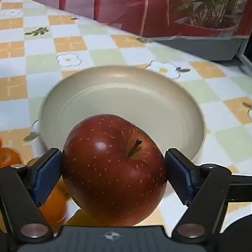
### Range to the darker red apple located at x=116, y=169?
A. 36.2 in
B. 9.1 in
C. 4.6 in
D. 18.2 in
C

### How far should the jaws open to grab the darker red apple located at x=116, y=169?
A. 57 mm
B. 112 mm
A

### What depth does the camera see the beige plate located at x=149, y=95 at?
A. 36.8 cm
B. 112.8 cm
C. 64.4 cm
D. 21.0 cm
A

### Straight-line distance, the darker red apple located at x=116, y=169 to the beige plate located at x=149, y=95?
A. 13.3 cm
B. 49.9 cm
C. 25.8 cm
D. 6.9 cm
C

